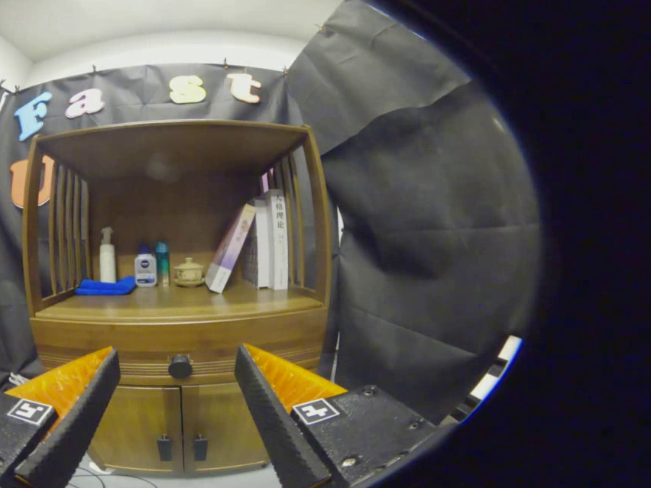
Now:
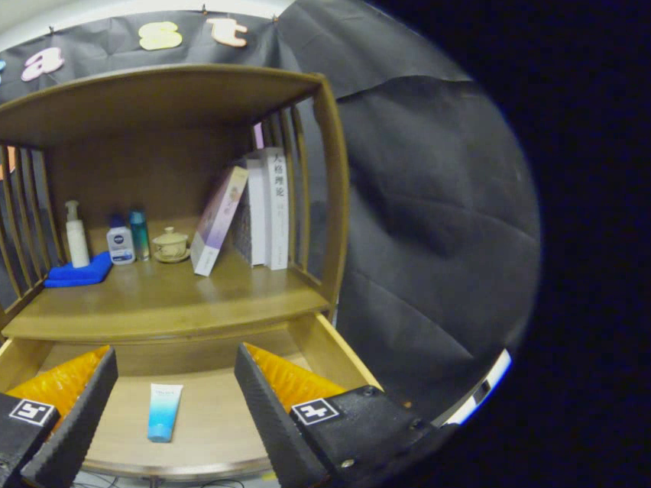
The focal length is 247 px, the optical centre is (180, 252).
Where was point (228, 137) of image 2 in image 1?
[241, 184]
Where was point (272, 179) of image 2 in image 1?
[274, 215]
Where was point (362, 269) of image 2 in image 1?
[361, 303]
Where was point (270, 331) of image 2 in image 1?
[272, 343]
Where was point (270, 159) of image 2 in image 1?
[272, 199]
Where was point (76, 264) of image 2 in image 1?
[105, 280]
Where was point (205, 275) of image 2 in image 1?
[219, 292]
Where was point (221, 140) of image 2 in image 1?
[235, 187]
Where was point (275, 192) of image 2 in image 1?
[276, 224]
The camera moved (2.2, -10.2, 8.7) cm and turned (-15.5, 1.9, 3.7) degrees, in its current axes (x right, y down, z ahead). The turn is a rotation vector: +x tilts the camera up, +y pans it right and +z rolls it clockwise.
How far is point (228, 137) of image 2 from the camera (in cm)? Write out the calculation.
In image 1: (241, 184)
Lens distortion: too large to triangulate
Depth by eye ≈ 55.0 cm
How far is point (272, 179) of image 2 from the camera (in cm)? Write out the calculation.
In image 1: (274, 215)
Lens distortion: too large to triangulate
Depth by eye ≈ 40.8 cm
